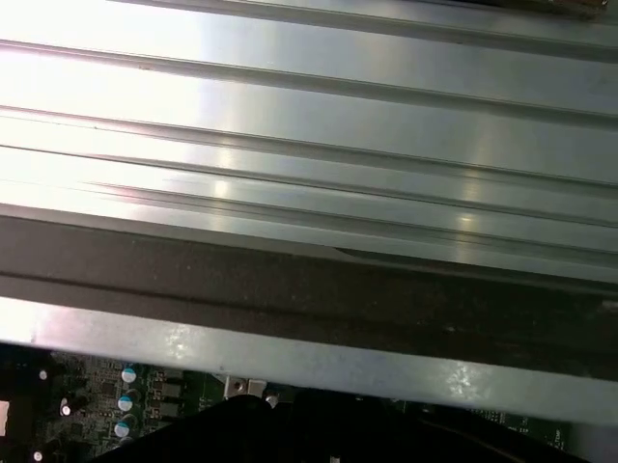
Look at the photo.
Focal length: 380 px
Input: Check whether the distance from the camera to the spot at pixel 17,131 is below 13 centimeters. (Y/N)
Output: N
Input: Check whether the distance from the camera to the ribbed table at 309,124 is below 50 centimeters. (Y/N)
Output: Y
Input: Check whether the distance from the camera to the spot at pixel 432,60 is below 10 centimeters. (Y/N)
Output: N
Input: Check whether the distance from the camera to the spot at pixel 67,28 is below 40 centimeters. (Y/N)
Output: Y
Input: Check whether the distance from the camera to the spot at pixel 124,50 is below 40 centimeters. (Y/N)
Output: Y
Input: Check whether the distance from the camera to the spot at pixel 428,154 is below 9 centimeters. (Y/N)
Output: N
